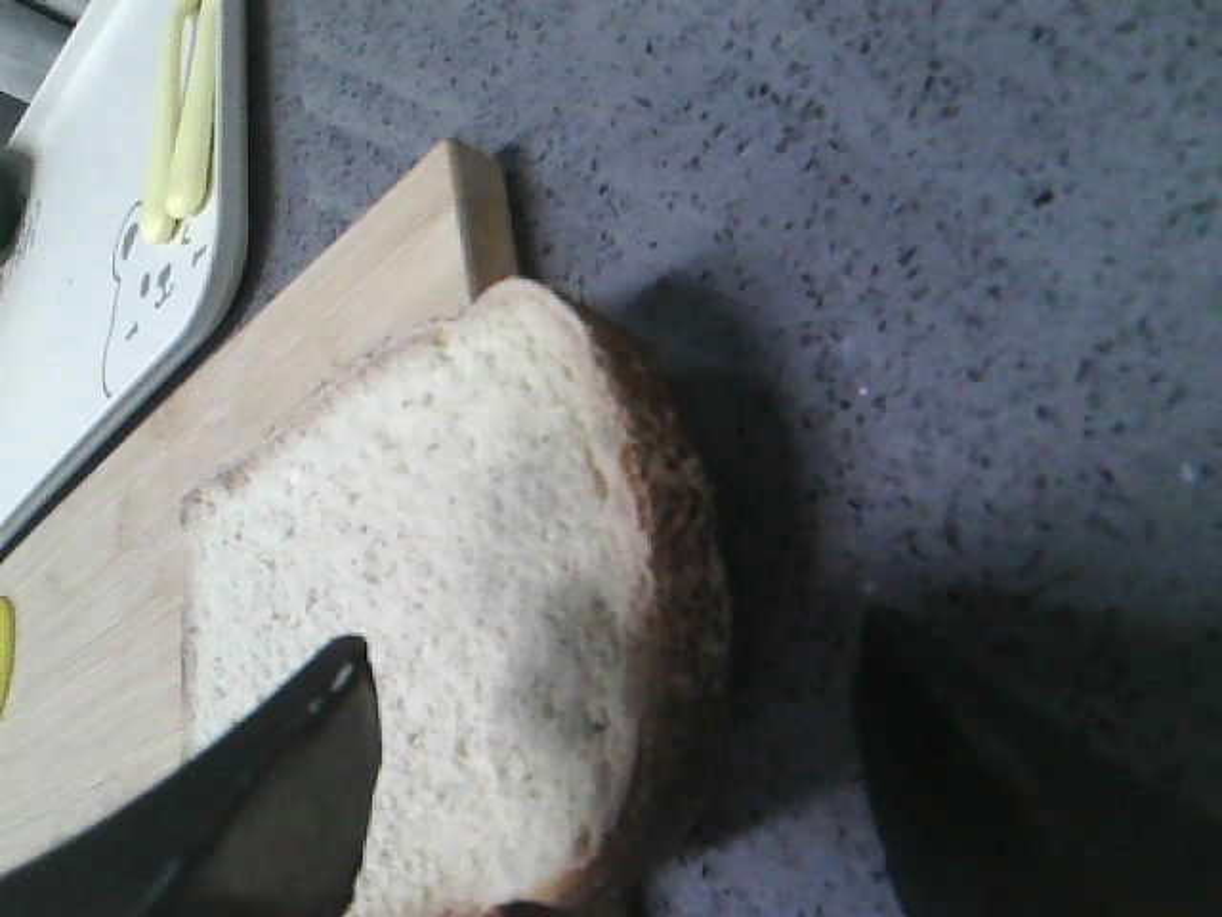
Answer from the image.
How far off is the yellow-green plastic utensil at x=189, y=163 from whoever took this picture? ~356 millimetres
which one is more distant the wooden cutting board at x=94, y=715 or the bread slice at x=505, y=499 the wooden cutting board
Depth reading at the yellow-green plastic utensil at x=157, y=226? ~366 millimetres
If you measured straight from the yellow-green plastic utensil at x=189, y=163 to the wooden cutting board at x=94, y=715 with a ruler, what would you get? ~199 millimetres
